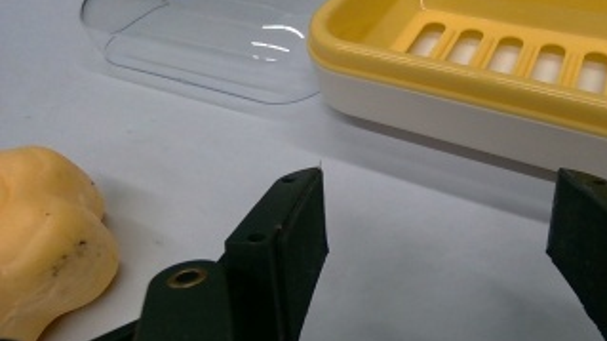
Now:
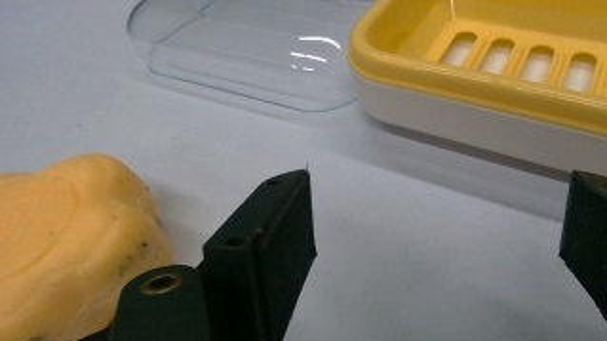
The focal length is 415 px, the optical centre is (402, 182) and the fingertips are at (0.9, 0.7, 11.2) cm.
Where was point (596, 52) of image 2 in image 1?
[565, 43]
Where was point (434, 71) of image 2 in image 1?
[401, 62]
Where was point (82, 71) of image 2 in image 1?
[32, 60]
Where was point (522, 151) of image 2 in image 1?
[490, 144]
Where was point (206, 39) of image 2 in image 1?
[167, 28]
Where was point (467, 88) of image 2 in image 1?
[434, 80]
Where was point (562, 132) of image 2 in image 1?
[526, 123]
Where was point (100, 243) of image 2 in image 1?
[30, 241]
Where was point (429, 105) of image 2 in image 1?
[391, 97]
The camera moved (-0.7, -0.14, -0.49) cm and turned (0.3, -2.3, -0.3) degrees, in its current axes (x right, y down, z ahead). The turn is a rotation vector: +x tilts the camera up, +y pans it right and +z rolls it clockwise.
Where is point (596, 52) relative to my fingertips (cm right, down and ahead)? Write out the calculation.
Same point in image 1: (565, 43)
Lens distortion: small
Corrected for the turn = (565, 43) rotated by (-0.3, 2.3, 0.3) degrees = (585, 44)
Shift in x = 585 - 596 = -11 px
Pixels from centre = 585 - 402 = 183 px
Depth = (focal length * move right - pixels from centre * move ahead) / shift = (415 * (-0.7) - 183 * (-0.49)) / (-11) = (-290.5 - (-89.67)) / (-11) = -200.83 / (-11) = 18.3 cm
Right of the camera = (x - centre x) * depth / focal length = (596 - 402) * 18.3 / 415 = 8.6 cm
Down from the camera = (y - centre y) * depth / focal length = (52 - 182) * 18.3 / 415 = -5.7 cm
Offset = (right, down, depth) - fingertips = (8.6, -5.7, 18.3) - (0.9, 0.7, 11.2) = (7.7, -6.4, 7.1) cm
Between the fingers? no
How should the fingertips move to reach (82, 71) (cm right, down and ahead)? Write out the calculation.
Same point in image 1: (32, 60)
Lens distortion: small
Corrected for the turn = (32, 60) rotated by (-0.3, 2.3, 0.3) degrees = (62, 65)
Shift in x = 62 - 82 = -20 px
Pixels from centre = 62 - 402 = -340 px
Depth = (focal length * move right - pixels from centre * move ahead) / shift = (415 * (-0.7) - (-340) * (-0.49)) / (-20) = (-290.5 - 166.6) / (-20) = -457.1 / (-20) = 22.9 cm
Right of the camera ~ -17.9 cm
Down from the camera ~ -6.2 cm
Offset = (right, down, depth) - fingertips = (-17.9, -6.2, 22.9) - (0.9, 0.7, 11.2) = (-18.8, -6.9, 11.7) cm
Between the fingers? no
